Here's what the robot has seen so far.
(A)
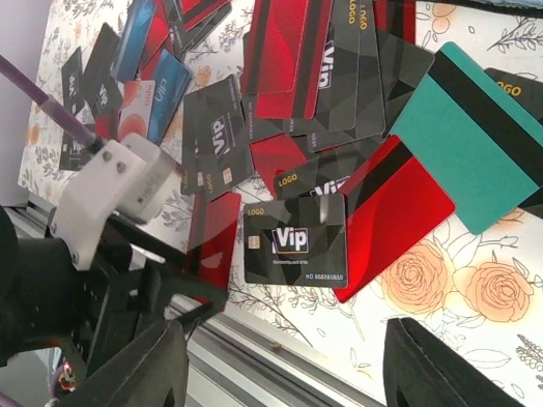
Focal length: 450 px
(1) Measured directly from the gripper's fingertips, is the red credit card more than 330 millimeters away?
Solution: Nope.
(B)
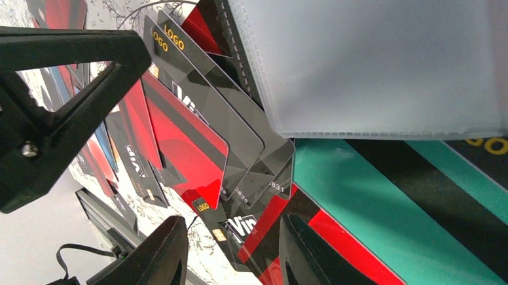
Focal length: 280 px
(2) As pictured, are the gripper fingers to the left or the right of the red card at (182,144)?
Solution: Right.
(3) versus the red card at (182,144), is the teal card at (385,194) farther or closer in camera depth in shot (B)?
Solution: Closer.
